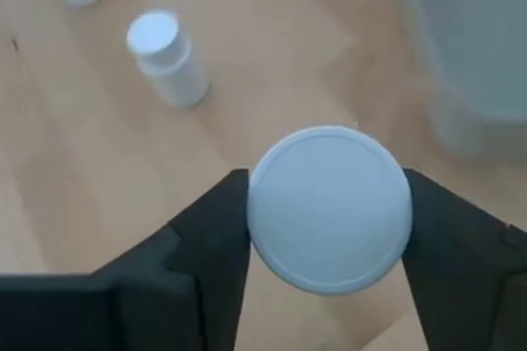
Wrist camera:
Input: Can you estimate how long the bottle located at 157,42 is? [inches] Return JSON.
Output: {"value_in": 3}
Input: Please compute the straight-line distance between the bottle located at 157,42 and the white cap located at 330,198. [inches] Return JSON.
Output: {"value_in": 9}
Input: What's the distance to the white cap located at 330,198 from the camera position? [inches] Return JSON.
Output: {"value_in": 4}
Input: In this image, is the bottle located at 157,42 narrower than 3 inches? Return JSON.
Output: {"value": true}
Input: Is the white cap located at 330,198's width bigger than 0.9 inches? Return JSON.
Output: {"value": true}
